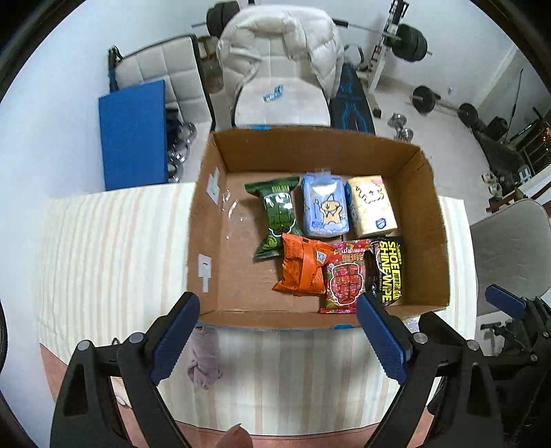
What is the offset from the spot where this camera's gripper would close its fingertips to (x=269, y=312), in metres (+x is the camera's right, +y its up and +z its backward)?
(-0.011, -0.077, -0.153)

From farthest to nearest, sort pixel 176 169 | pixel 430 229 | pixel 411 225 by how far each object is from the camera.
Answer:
1. pixel 176 169
2. pixel 411 225
3. pixel 430 229

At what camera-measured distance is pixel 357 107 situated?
1.080m

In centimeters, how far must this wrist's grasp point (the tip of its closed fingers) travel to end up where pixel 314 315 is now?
15.1

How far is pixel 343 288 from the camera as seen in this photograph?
0.263m

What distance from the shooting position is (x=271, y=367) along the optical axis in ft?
0.861

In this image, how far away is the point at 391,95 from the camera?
4.435 feet

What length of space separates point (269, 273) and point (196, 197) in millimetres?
146

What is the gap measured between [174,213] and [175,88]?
2.033 feet

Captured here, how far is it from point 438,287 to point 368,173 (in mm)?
219

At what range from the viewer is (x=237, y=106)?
776 millimetres

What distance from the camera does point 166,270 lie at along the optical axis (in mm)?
305

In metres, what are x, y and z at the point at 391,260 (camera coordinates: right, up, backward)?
(0.160, -0.040, -0.265)

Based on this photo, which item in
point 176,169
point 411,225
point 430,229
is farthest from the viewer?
point 176,169

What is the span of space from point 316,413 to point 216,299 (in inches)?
9.60

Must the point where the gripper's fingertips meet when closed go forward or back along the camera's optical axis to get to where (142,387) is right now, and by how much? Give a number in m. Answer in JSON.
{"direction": "back", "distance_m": 0.086}

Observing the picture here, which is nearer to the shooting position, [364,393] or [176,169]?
[364,393]

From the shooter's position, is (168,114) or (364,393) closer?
(364,393)

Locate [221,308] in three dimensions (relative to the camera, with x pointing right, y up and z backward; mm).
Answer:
(-79, -110, -286)

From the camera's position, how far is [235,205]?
0.332 meters

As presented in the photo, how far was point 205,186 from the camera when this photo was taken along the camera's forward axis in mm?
264

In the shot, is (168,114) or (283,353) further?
(168,114)

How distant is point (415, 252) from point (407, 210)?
72 mm

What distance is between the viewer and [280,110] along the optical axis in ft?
2.515

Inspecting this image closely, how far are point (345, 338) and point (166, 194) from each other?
1.258 feet

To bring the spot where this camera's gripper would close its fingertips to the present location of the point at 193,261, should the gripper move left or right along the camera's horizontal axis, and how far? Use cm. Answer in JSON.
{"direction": "left", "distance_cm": 9.6}

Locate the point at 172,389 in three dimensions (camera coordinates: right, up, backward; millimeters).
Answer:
(-173, -259, -245)
